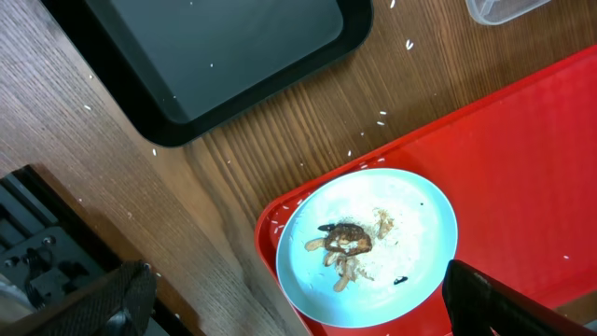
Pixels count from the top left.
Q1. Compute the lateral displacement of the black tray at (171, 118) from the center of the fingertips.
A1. 10.6 centimetres left

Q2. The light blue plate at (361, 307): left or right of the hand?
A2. right

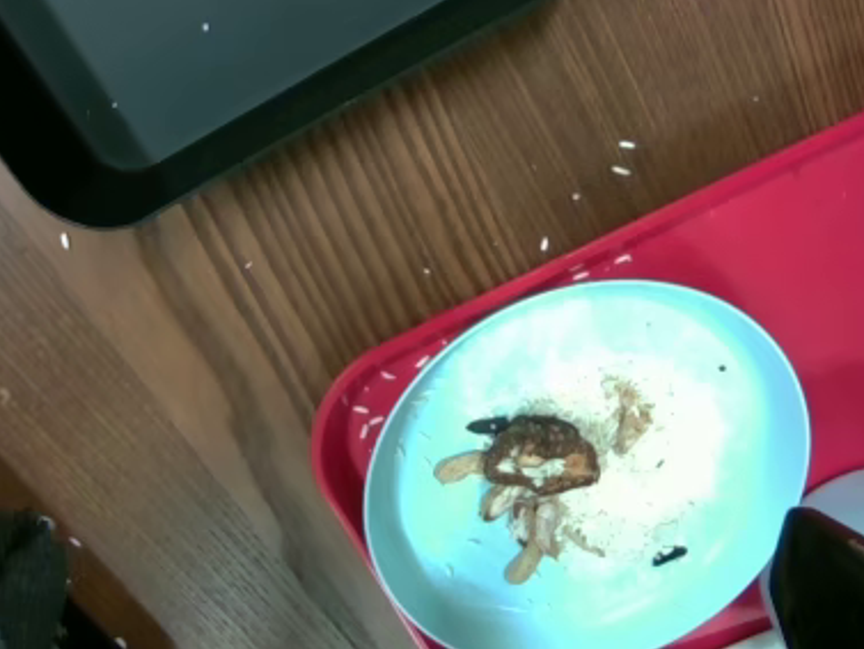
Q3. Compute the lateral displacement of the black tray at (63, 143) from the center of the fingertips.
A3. 11.6 centimetres left

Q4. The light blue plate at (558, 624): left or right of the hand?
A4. right

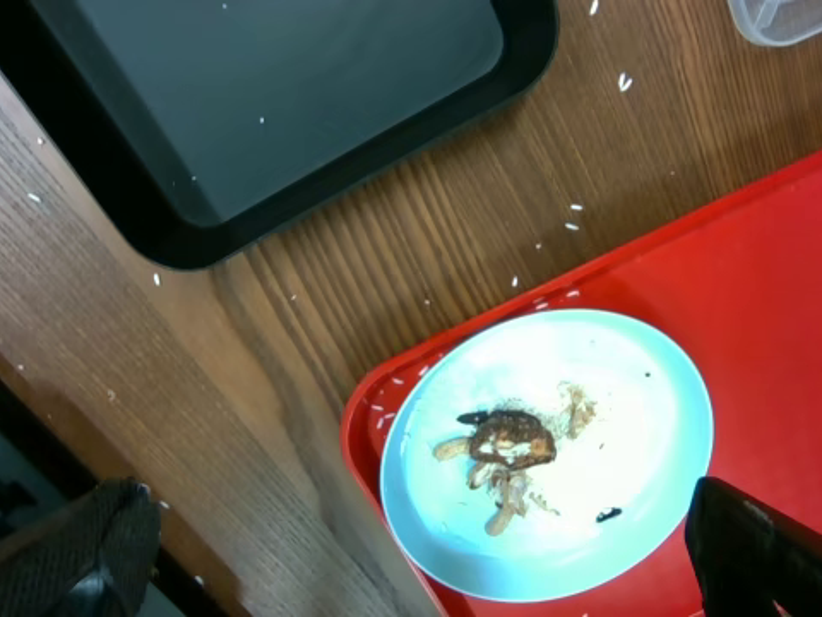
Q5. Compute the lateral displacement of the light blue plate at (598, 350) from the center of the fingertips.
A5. 9.3 centimetres right

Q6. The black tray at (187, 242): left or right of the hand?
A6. left

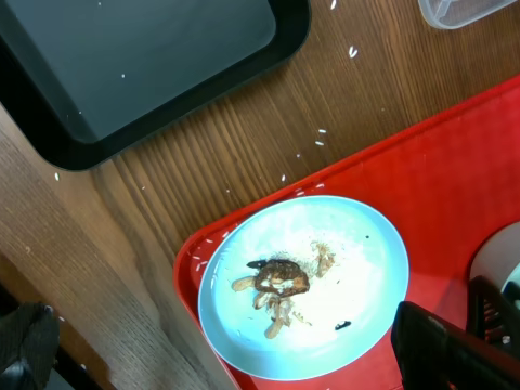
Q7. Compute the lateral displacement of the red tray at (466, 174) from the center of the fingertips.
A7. 21.1 centimetres right

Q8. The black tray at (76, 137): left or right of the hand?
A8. left

